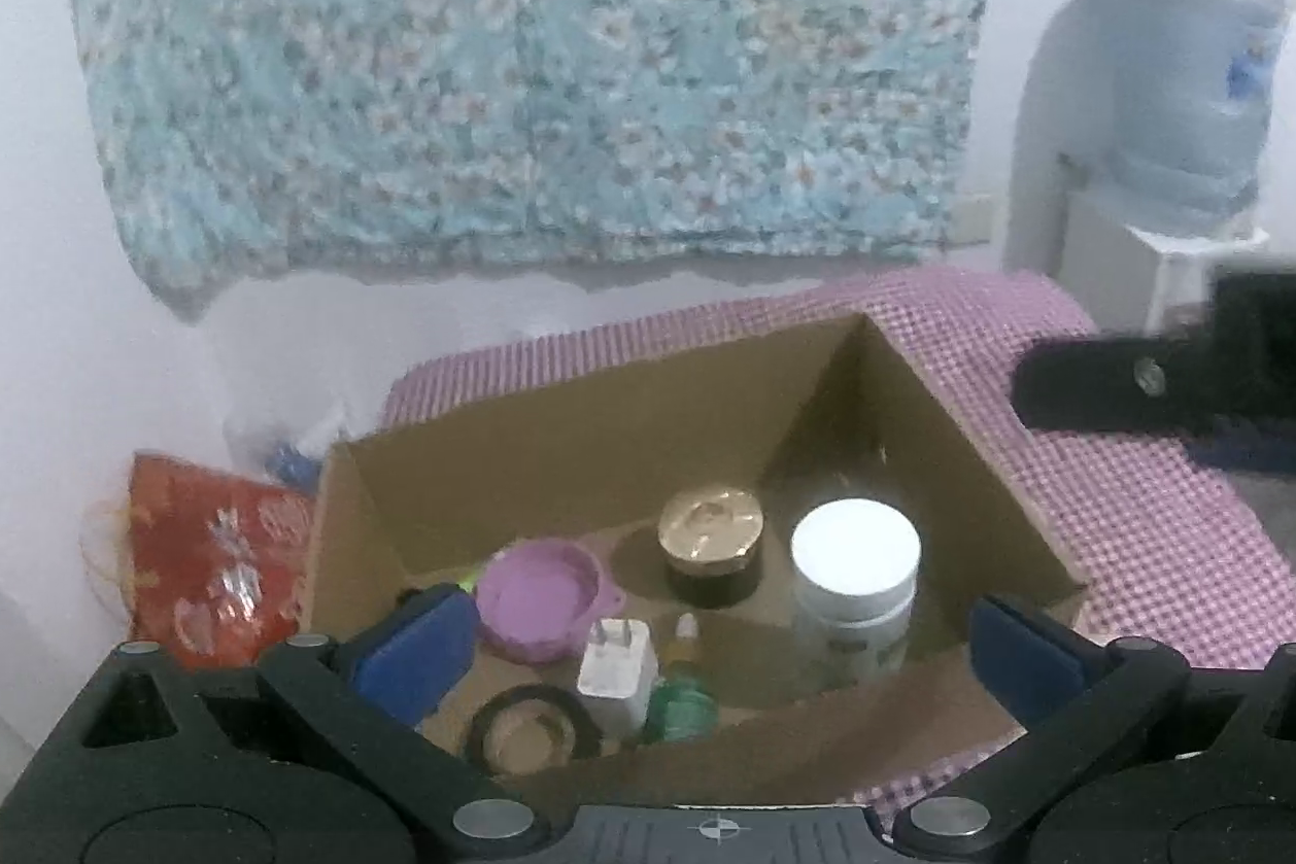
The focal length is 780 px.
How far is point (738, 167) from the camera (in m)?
1.02
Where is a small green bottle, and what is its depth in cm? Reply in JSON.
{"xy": [682, 699], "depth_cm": 33.3}
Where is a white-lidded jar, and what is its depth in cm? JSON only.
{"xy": [855, 560], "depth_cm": 29.1}
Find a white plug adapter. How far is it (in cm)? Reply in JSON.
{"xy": [618, 674], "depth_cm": 32.9}
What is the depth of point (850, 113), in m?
1.00
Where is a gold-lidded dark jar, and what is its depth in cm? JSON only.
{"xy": [713, 537], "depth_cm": 39.4}
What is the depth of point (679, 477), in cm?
45.4
